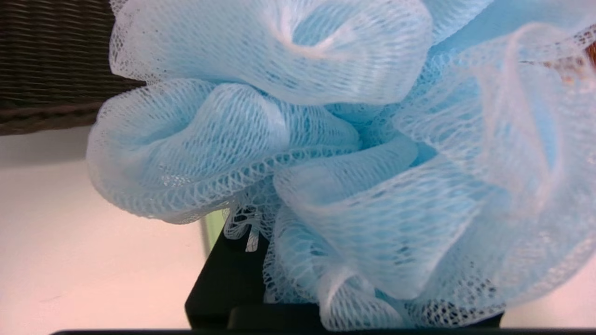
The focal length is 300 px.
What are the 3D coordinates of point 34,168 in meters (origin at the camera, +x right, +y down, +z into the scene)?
(-0.253, -0.001, 0.286)

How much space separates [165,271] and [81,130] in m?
0.166

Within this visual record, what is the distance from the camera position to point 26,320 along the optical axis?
27.4 cm

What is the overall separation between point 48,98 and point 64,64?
0.037 metres

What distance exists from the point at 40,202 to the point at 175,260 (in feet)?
0.452

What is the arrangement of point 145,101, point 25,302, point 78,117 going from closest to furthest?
point 145,101, point 78,117, point 25,302

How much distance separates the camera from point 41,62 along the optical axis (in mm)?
282

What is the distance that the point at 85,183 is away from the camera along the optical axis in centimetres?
29.6

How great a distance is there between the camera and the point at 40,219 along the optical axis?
28.4cm

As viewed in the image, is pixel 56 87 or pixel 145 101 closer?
pixel 145 101

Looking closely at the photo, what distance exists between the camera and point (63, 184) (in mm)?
291

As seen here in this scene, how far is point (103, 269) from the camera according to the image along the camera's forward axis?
294 millimetres

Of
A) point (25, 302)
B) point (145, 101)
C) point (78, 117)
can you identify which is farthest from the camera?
point (25, 302)

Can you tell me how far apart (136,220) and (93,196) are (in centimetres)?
4.7

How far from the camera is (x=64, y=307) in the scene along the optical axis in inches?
11.13

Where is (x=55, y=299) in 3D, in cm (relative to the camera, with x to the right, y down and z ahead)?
(-23.0, 12.4, 28.1)

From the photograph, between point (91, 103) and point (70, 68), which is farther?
point (70, 68)

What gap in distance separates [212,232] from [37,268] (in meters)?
0.162

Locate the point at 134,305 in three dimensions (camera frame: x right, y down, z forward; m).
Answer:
(-0.164, 0.137, 0.298)

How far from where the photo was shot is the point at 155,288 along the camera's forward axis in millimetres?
305

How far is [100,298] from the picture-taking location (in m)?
0.291

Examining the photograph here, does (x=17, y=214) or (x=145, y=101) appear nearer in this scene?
(x=145, y=101)

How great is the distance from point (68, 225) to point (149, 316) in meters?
0.119
